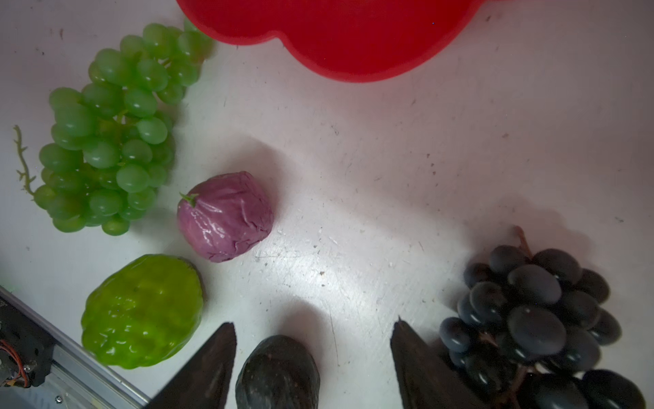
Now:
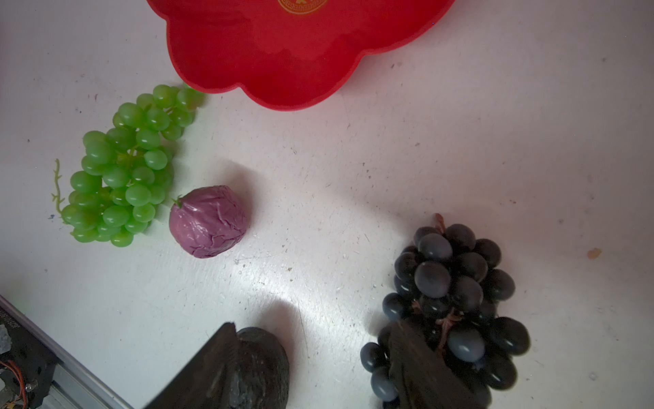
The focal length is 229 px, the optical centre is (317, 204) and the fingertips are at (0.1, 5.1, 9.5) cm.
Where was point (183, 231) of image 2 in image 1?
[198, 235]
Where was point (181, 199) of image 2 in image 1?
[193, 195]
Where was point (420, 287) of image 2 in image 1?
[517, 336]
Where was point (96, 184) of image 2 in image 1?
[76, 161]
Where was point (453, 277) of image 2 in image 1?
[566, 333]
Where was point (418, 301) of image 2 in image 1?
[492, 336]
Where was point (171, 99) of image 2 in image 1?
[169, 46]
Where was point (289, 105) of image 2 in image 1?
[354, 73]
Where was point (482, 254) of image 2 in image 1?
[588, 291]
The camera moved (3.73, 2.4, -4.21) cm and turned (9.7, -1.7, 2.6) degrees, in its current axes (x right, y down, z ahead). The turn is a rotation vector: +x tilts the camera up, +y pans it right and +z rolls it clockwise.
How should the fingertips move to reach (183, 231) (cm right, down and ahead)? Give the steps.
Same point in image 1: (198, 235)
Lens distortion: small
Without the rotation = (198, 235) rotated by (-9.7, 1.7, -2.6) degrees = (204, 280)
Shift in y = 280 − 231 = 49 px
Pixels from centre = 280 − 204 = 76 px
Depth = (focal length × move down − pixels from centre × move ahead) ÷ shift = (229 × 2.4 − 76 × (-4.21)) ÷ 49 = (549.6 − (-319.96)) ÷ 49 = 869.56 ÷ 49 = 17.7 cm
Right of the camera = (x − centre x) × depth ÷ focal length = (183 − 317) × 17.7 ÷ 229 = -10.4 cm
Down from the camera = (y − centre y) × depth ÷ focal length = (231 − 204) × 17.7 ÷ 229 = 2.1 cm
From the fingertips = (right, down, depth) − fingertips = (-10.4, 2.1, 17.7) − (0.1, 5.1, 9.5) = (-10.5, -3.0, 8.2) cm
Between the fingers? no
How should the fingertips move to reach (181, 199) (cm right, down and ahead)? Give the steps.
Same point in image 1: (193, 195)
Lens distortion: small
Without the rotation = (193, 195) rotated by (-9.7, 1.7, -2.6) degrees = (201, 239)
Shift in y = 239 − 199 = 40 px
Pixels from centre = 239 − 204 = 35 px
Depth = (focal length × move down − pixels from centre × move ahead) ÷ shift = (229 × 2.4 − 35 × (-4.21)) ÷ 40 = (549.6 − (-147.35)) ÷ 40 = 696.95 ÷ 40 = 17.4 cm
Right of the camera = (x − centre x) × depth ÷ focal length = (181 − 317) × 17.4 ÷ 229 = -10.3 cm
Down from the camera = (y − centre y) × depth ÷ focal length = (199 − 204) × 17.4 ÷ 229 = -0.4 cm
From the fingertips = (right, down, depth) − fingertips = (-10.3, -0.4, 17.4) − (0.1, 5.1, 9.5) = (-10.4, -5.5, 7.9) cm
Between the fingers? no
